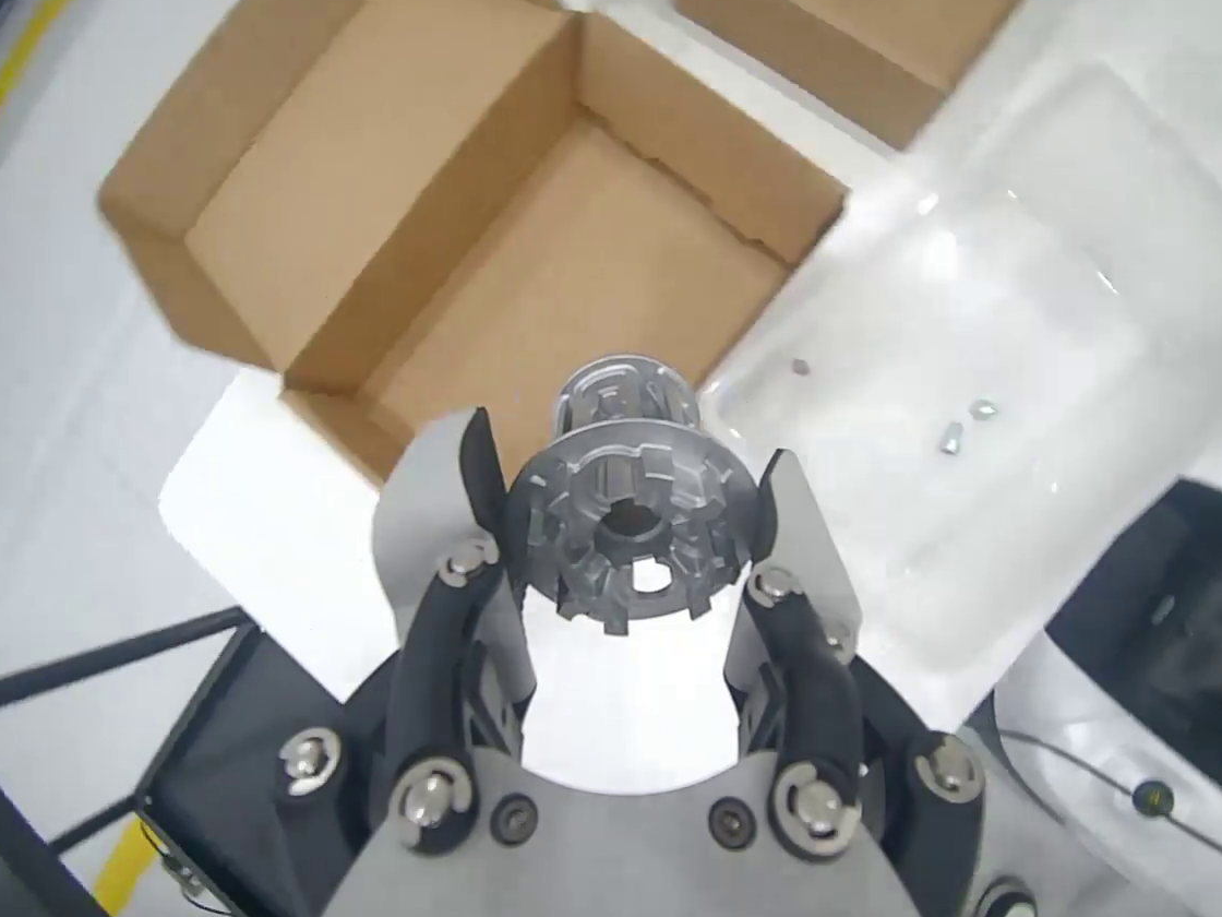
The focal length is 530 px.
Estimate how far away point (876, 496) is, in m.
0.363
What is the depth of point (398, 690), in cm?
7.5
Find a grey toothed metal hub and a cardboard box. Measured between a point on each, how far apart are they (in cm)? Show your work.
Grey toothed metal hub: pixel (629, 485), depth ≈ 11.7 cm
Cardboard box: pixel (294, 204), depth ≈ 40.6 cm
Difference across the image ≈ 32.6 cm
Depth difference = 40.6 - 11.7 = 28.9 cm
Distance = √(difference across the image² + depth difference²) = √(32.6² + 28.9²) = 43.6 cm
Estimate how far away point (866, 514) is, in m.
0.363
